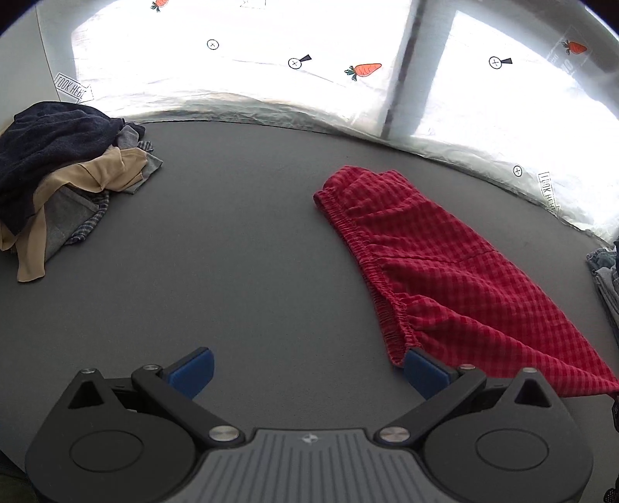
Tell me how far into the scene the point at (115, 268) sits, measured from the camera.
320 millimetres
With the point at (110, 274) as zero, what's the depth of the point at (464, 237)?
72 millimetres
Which is the more faraway one, the point at (370, 454) or the plain dark grey tabletop located at (240, 248)?
the plain dark grey tabletop located at (240, 248)
How much distance lies between the point at (110, 274) and the plain dark grey tabletop located at (240, 248), point to point?
180 millimetres
How far does the point at (186, 168) sit from the point at (464, 237)?
470 millimetres
